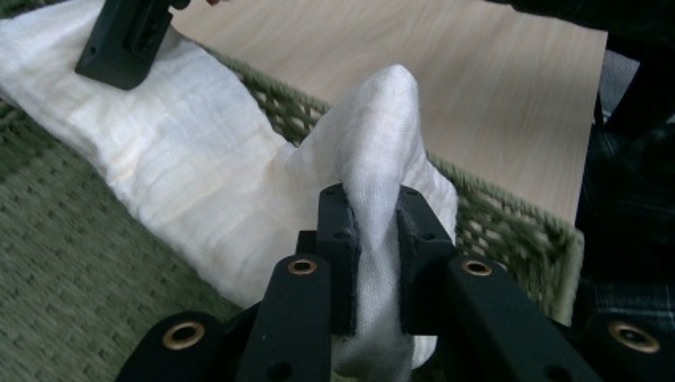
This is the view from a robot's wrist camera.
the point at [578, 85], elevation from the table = 0.0 cm
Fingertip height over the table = 15.0 cm
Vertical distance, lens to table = 25.0 cm
